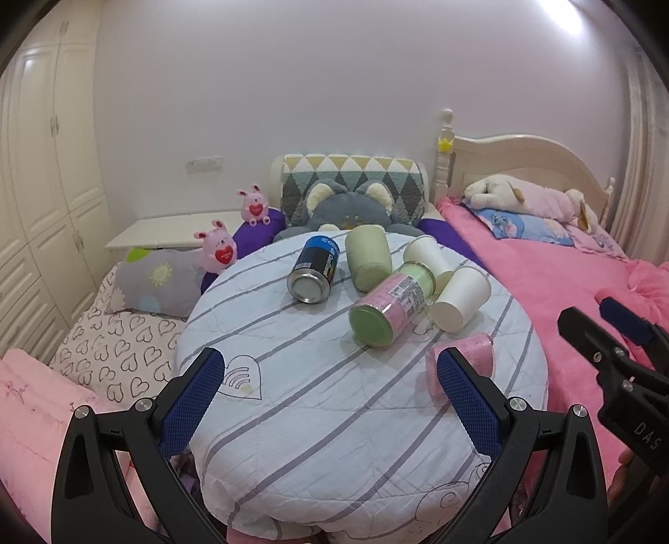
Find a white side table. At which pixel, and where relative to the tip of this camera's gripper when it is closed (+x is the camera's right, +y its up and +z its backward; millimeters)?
(167, 232), offset (-863, 264, -1051)

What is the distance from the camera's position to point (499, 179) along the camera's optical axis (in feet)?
3.390

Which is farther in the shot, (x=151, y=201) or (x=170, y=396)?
(x=151, y=201)

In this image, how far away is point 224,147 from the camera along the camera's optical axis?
3.823 feet

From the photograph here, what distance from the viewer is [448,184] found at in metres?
1.208

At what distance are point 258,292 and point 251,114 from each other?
3.609 feet

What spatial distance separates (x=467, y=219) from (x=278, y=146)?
98.7 centimetres

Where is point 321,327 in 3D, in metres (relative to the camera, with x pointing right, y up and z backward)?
(-0.009, -0.069, -0.338)

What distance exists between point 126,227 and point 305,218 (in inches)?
55.60

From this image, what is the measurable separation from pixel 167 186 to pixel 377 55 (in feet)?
4.498

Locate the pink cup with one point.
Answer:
(471,356)

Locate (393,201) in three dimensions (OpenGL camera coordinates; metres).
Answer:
(0.276, 0.317, -1.046)

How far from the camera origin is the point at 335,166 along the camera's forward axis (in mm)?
1101

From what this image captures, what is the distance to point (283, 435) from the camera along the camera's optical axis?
8.34 inches

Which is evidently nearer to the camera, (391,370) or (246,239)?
(391,370)

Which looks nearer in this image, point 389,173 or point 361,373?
point 361,373

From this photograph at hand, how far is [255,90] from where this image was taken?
3.252 ft

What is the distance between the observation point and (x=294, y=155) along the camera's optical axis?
3.759 ft

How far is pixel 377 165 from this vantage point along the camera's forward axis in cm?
110.6
